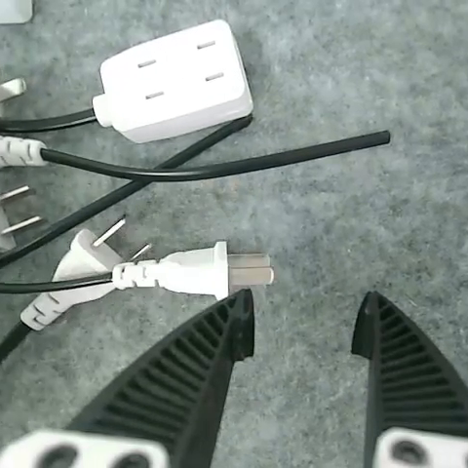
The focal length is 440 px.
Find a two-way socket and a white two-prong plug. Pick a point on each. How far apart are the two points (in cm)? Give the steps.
Two-way socket: pixel (176, 83), depth ≈ 15.3 cm
White two-prong plug: pixel (195, 271), depth ≈ 14.9 cm
Gap across the image ≈ 6.5 cm
Depth gap = 15.3 − 14.9 = 0.4 cm
Straight-line distance = √(gap across the image² + depth gap²) = √(6.5² + 0.4²) = 6.5 cm
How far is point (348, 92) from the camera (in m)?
0.169
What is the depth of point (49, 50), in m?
0.176
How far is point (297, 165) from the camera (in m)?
0.167
